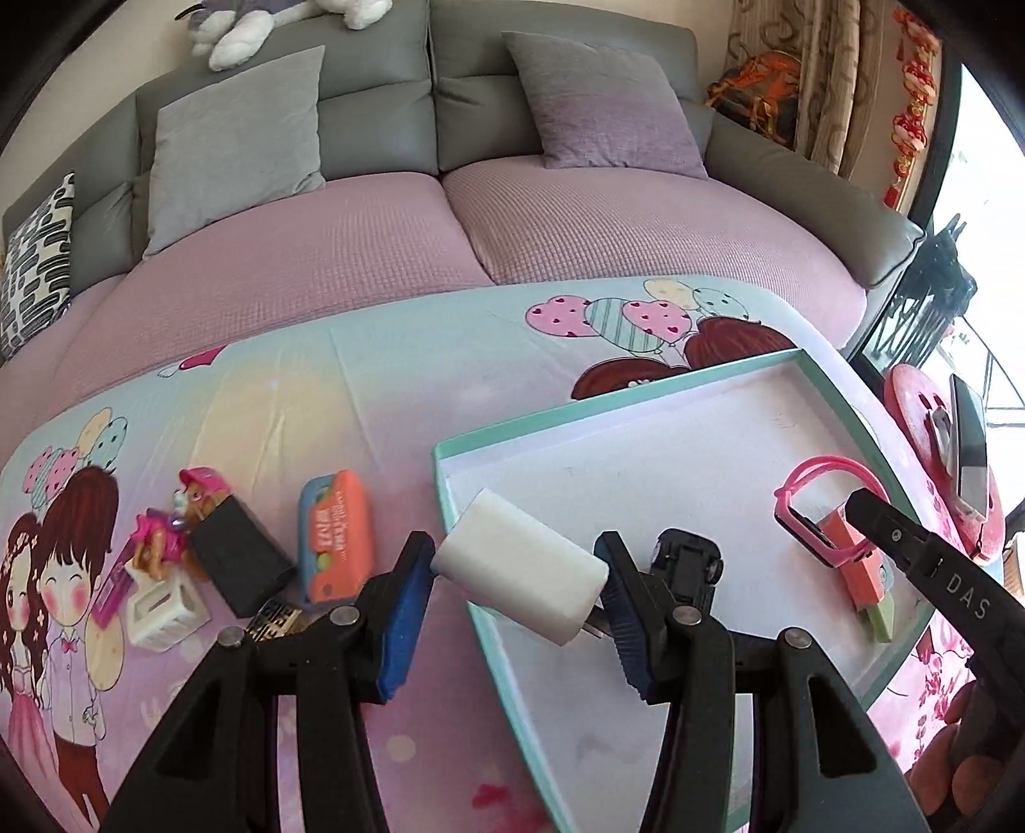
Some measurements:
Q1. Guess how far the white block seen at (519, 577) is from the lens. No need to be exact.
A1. Approximately 9cm.

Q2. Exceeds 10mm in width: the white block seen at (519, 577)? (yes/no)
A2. yes

